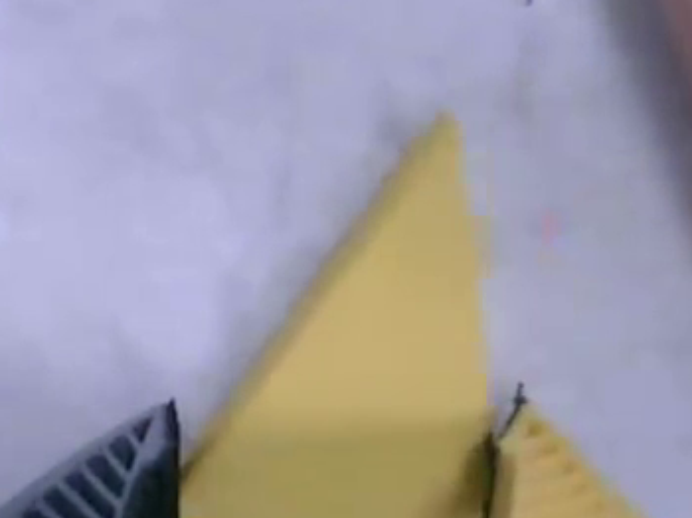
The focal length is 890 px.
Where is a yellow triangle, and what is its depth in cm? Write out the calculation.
Position in the image: (333, 487)
Opposite edges: (218, 423), (485, 423)
Span in the image = 485 - 218 = 267 px
True span ≈ 3.5 cm
Distance from the camera = focal length × true span / span in the image = 890 × 3.5 / 267 = 11.7 cm
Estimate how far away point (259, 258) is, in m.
0.12
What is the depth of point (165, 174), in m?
0.11
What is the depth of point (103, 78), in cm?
11.0
